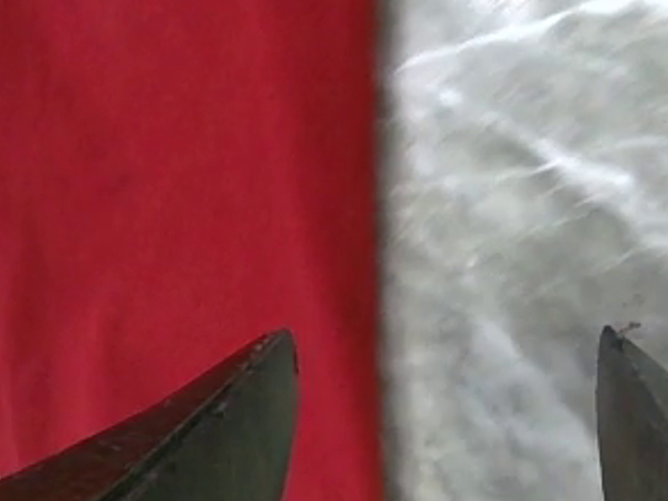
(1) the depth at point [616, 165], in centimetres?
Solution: Roughly 15.6 cm from the viewpoint.
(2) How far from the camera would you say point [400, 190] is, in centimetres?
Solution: Depth: 18.3 cm.
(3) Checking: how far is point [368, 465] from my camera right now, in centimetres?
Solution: Maybe 20.6 cm.
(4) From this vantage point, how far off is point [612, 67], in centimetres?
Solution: Roughly 15.0 cm from the viewpoint.
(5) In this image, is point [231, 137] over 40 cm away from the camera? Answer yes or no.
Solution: No.
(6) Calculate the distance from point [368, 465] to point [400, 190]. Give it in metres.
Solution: ~0.066 m
